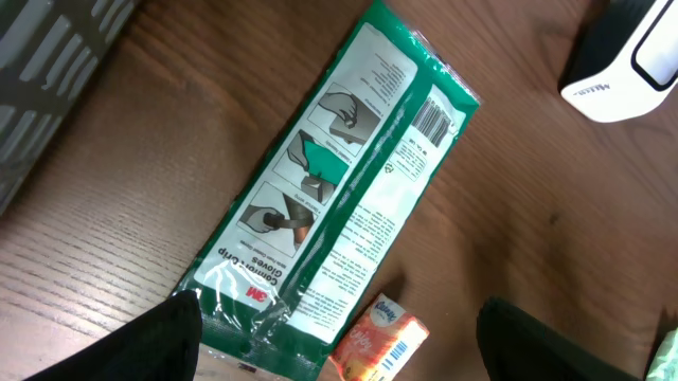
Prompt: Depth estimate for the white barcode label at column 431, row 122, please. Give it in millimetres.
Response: 307mm

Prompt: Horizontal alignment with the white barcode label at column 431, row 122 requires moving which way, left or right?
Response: right

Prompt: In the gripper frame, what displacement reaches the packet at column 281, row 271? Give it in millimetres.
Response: 46mm left, 100mm down and 140mm forward

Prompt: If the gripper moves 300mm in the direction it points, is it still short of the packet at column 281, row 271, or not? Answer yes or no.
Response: no

